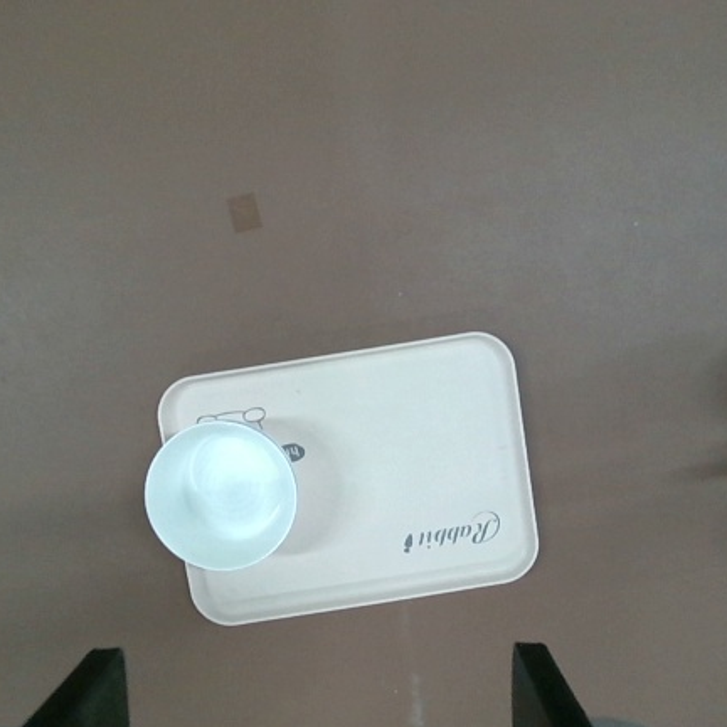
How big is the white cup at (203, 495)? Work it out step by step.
Real size ≈ 11.8 cm
Edge pixels: (145, 495), (297, 495)
Size in the image = 297 − 145 = 152 px
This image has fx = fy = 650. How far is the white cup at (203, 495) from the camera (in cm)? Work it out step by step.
Depth = focal length × real size / size in the image = 650 × 11.8 / 152 = 50.5 cm
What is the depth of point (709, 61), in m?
0.537
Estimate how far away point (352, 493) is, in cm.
56.5
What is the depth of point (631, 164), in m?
0.544
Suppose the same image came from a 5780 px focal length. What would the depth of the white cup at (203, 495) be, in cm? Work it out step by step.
Depth = focal length × real size / size in the image = 5780 × 11.8 / 152 = 448.7 cm
